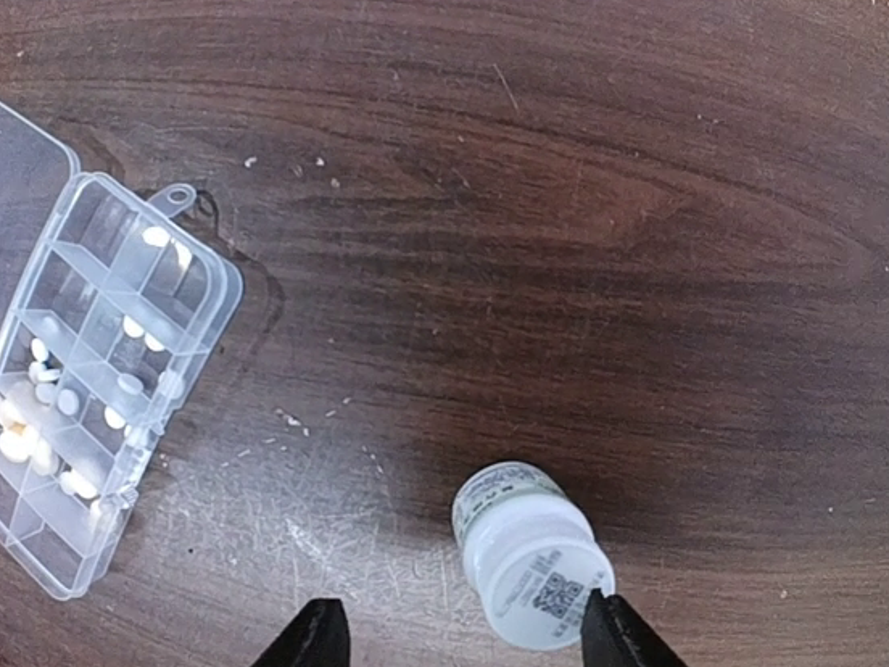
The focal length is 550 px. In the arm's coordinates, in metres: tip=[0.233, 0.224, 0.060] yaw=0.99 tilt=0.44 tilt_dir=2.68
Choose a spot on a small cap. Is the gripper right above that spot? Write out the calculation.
Small cap: pixel (535, 595)
Spot straight below the gripper: (472, 557)
Gap right in the image ≈ 0.013 m
Gap up in the image ≈ 0.006 m (as if seen from straight overhead; perspective puts the point's pixel below the landing spot)
Image right, in the arm's axes = (cos(yaw), sin(yaw)) = (cos(0.99), sin(0.99)) = (0.549, 0.836)
Image up, in the arm's axes = (-sin(yaw), cos(yaw)) = (-0.836, 0.549)
Move = gap right · image right + gap up · image up = 0.013 · (0.549, 0.836) + 0.006 · (-0.836, 0.549) = (0.002, 0.014) m
Goal = tip + move = (0.233, 0.224) + (0.002, 0.014) = (0.235, 0.238) m
Distance to move = √(0.002² + 0.014²) = 0.014 m
Lined up (within 0.02 m)? 0.014 < 0.02, so yes
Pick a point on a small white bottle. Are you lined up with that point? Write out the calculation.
Small white bottle: pixel (535, 563)
Spot straight below the gripper: (472, 557)
Gap right in the image ≈ 0.012 m
Gap up in the image ≈ 0.013 m
Image right, in the arm's axes = (cos(yaw), sin(yaw)) = (cos(0.99), sin(0.99)) = (0.549, 0.836)
Image up, in the arm's axes = (-sin(yaw), cos(yaw)) = (-0.836, 0.549)
Move = gap right · image right + gap up · image up = 0.012 · (0.549, 0.836) + 0.013 · (-0.836, 0.549) = (-0.004, 0.017) m
Goal = tip + move = (0.233, 0.224) + (-0.004, 0.017) = (0.229, 0.241) m
Distance to move = √((-0.004)² + 0.017²) = 0.017 m
Lined up (within 0.02 m)? 0.017 < 0.02, so yes
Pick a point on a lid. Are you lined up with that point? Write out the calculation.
Lid: pixel (2, 171)
Spot straight below the gripper: (472, 557)
Gap right in the image ≈ -0.174 m
Gap up in the image ≈ 0.120 m
Image right, in the arm's axes = (cos(yaw), sin(yaw)) = (cos(0.99), sin(0.99)) = (0.549, 0.836)
Image up, in the arm's axes = (-sin(yaw), cos(yaw)) = (-0.836, 0.549)
Move = gap right · image right + gap up · image up = -0.174 · (0.549, 0.836) + 0.120 · (-0.836, 0.549) = (-0.196, -0.080) m
Goal = tip + move = (0.233, 0.224) + (-0.196, -0.080) = (0.037, 0.144) m
Distance to move = √((-0.196)² + (-0.080)²) = 0.212 m
Lined up (within 0.02 m)? 0.212 ≥ 0.02, so no
